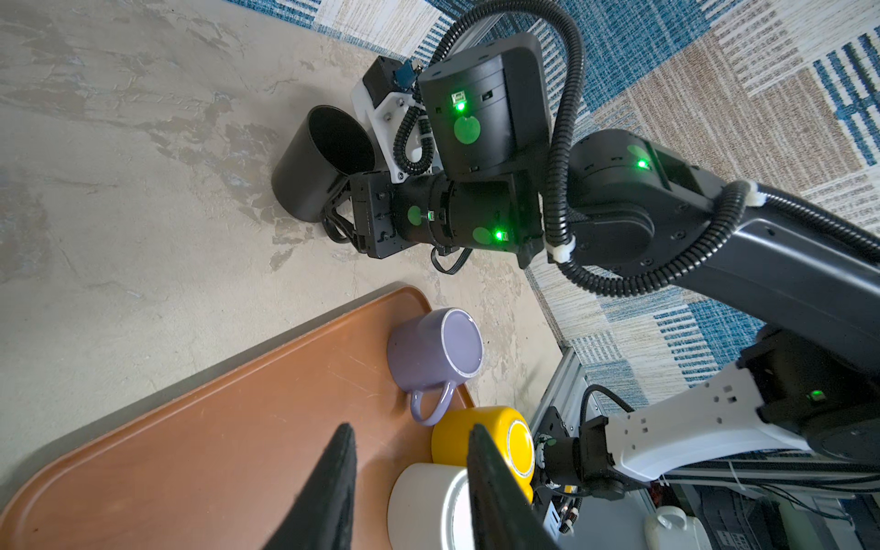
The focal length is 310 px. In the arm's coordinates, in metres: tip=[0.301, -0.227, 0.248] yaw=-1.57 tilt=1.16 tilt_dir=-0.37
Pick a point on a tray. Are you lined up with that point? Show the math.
Tray: pixel (189, 429)
Going straight down, the gripper lands at: (229, 464)
Offset right in the picture ≈ -0.034 m
Offset up in the picture ≈ 0.021 m
Picture right, in the arm's axes = (cos(yaw), sin(yaw)) = (cos(-1.57), sin(-1.57)) = (0.001, -1.000)
Picture up, in the arm's axes = (-sin(yaw), cos(yaw)) = (1.000, 0.001)
Move = offset right × picture right + offset up × picture up = -0.034 × (0.001, -1.000) + 0.021 × (1.000, 0.001) = (0.021, 0.034) m
Target = tip + move = (0.301, -0.227) + (0.021, 0.034) = (0.322, -0.193) m
Length of the move = √(0.021² + 0.034²) = 0.040 m
Lined up (within 0.02 m)? 0.040 ≥ 0.02, so no
